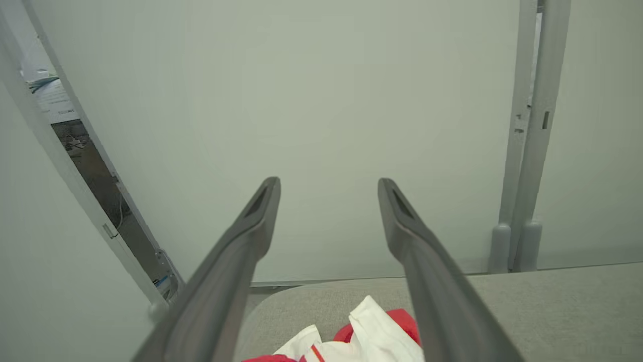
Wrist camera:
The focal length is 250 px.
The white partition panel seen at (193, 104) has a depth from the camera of 54.8 cm.
